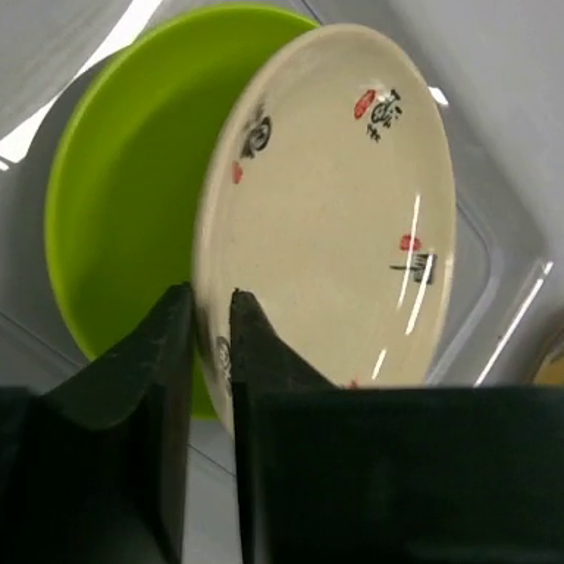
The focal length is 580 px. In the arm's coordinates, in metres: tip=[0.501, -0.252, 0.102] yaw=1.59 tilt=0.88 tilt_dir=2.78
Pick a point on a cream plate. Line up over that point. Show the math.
Cream plate: pixel (328, 216)
Where the gripper would land: (213, 301)
Gap right in the picture ~ 0.056 m
Gap up in the picture ~ 0.019 m
Picture right, in the arm's axes = (cos(yaw), sin(yaw)) = (cos(1.59), sin(1.59)) = (-0.019, 1.000)
Picture up, in the arm's axes = (-sin(yaw), cos(yaw)) = (-1.000, -0.019)
Move = gap right * picture right + gap up * picture up = 0.056 * (-0.019, 1.000) + 0.019 * (-1.000, -0.019) = (-0.020, 0.056) m
Goal = tip + move = (0.501, -0.252) + (-0.020, 0.056) = (0.481, -0.196) m
Distance to move = sqrt((-0.020)**2 + 0.056**2) = 0.059 m
Lined up before moving (within 0.02 m)? 0.059 >= 0.02, so no
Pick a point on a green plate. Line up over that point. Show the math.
Green plate: pixel (138, 141)
Where the gripper would land: (213, 301)
Gap right in the picture ~ -0.004 m
Gap up in the picture ~ 0.046 m
Picture right, in the arm's axes = (cos(yaw), sin(yaw)) = (cos(1.59), sin(1.59)) = (-0.019, 1.000)
Picture up, in the arm's axes = (-sin(yaw), cos(yaw)) = (-1.000, -0.019)
Move = gap right * picture right + gap up * picture up = -0.004 * (-0.019, 1.000) + 0.046 * (-1.000, -0.019) = (-0.046, -0.005) m
Goal = tip + move = (0.501, -0.252) + (-0.046, -0.005) = (0.455, -0.257) m
Distance to move = sqrt((-0.046)**2 + (-0.005)**2) = 0.046 m
Lined up before moving (within 0.02 m)? 0.046 >= 0.02, so no
